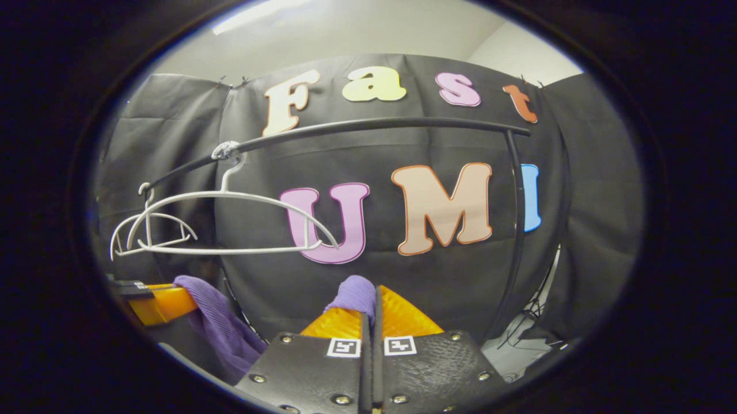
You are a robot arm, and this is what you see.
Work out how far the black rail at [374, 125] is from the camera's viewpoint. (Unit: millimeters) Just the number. 224
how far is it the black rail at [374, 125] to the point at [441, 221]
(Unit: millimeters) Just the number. 417
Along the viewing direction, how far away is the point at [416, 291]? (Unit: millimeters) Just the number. 568
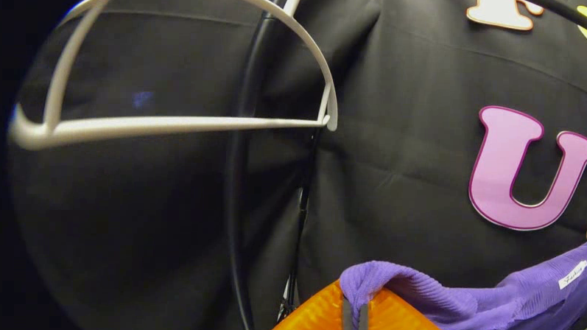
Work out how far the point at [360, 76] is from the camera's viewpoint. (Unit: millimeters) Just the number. 476
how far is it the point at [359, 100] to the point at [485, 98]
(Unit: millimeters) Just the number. 282
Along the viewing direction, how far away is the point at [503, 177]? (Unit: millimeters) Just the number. 346
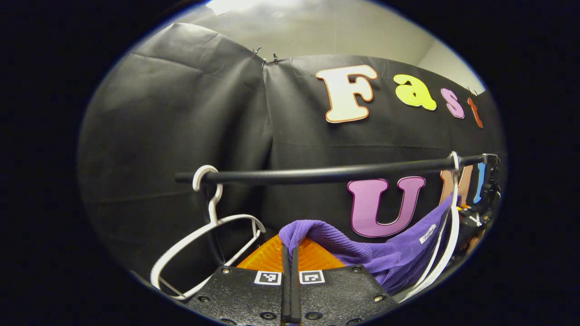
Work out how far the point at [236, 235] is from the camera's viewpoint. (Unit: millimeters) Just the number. 380
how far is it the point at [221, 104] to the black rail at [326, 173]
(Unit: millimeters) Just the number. 397
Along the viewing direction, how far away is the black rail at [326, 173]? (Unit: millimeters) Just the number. 135
